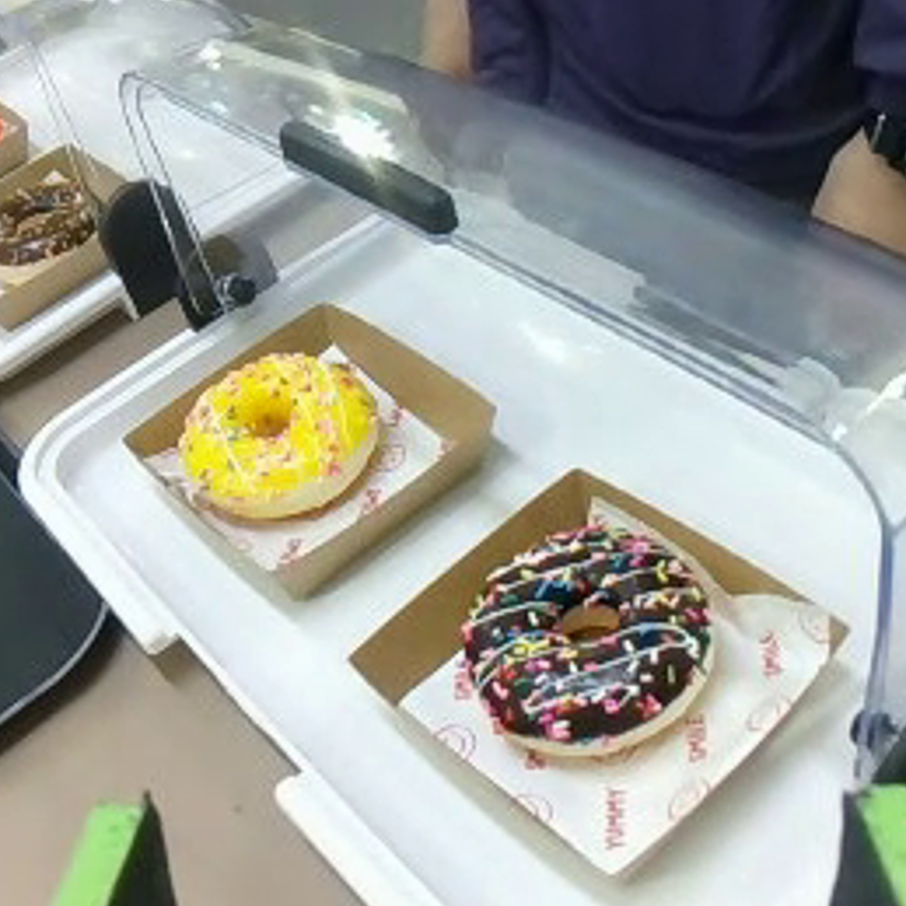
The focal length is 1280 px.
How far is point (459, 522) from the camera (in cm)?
55.2
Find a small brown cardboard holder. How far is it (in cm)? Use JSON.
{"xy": [425, 390], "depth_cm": 58.6}
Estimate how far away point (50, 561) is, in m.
0.597
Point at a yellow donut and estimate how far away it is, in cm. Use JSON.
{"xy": [278, 442], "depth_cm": 56.5}
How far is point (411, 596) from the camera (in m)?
0.529
